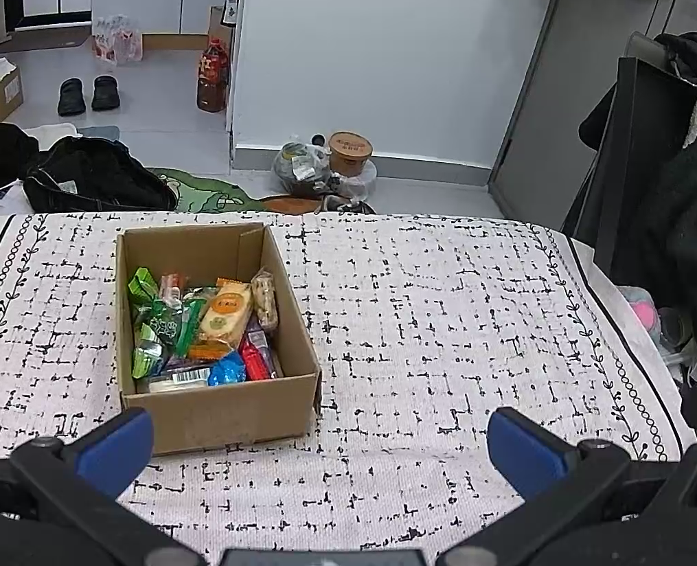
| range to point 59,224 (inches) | 23.7 |
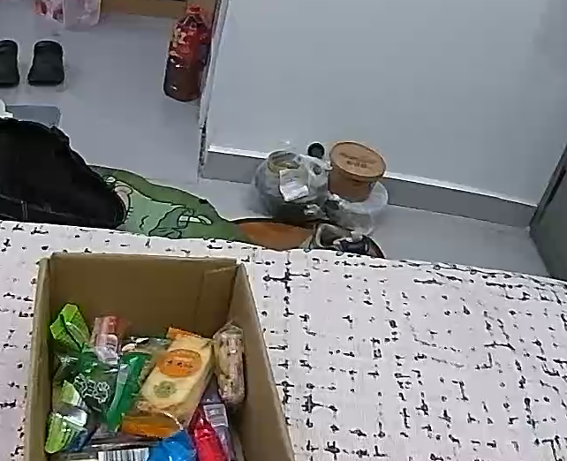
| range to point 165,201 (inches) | 61.0 |
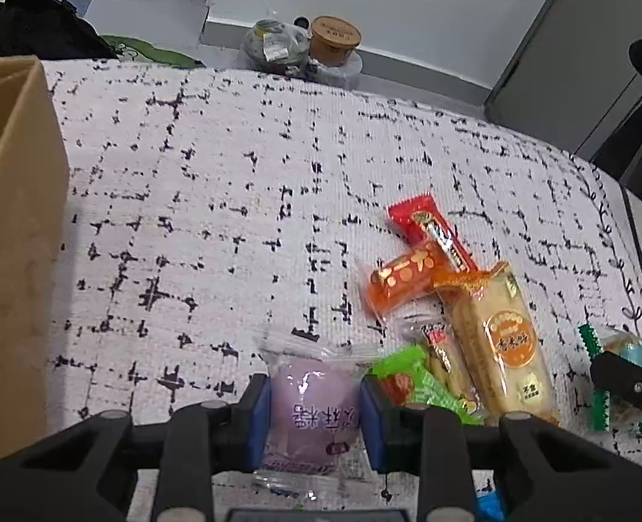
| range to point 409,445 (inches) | 3.8 |
